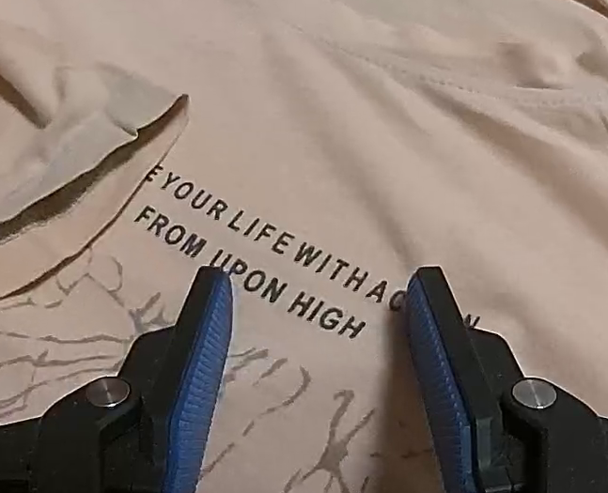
please estimate depth for the shirt at (522, 124)
In centimeters, please.
Answer: 15 centimeters.
please estimate depth for pixel (530, 139)
In centimeters, please.
Answer: 15 centimeters.
please estimate depth for pixel (476, 306)
In centimeters, please.
Answer: 13 centimeters.
please estimate depth for pixel (384, 208)
In centimeters, please.
Answer: 14 centimeters.
please estimate depth for pixel (325, 89)
In centimeters, please.
Answer: 16 centimeters.
please estimate depth for pixel (579, 91)
In centimeters, please.
Answer: 16 centimeters.
Is pixel (590, 291) at less than 5.8 centimeters from the camera? (Y/N)
Answer: N.
In this picture, how far from the camera is pixel (170, 94)? In centimeters, please.
Answer: 16 centimeters.
